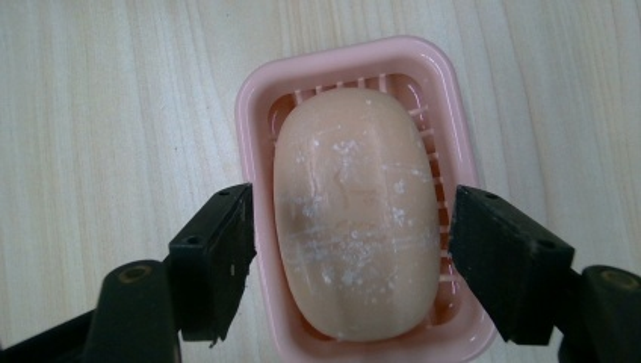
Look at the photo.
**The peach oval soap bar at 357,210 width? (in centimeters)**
5.5 cm

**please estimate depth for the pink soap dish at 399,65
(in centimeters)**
12.4 cm

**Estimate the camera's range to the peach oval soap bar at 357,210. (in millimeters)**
108 mm

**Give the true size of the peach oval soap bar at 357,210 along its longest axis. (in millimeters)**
86 mm

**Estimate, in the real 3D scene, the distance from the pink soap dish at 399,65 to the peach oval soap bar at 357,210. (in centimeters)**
5.8 cm

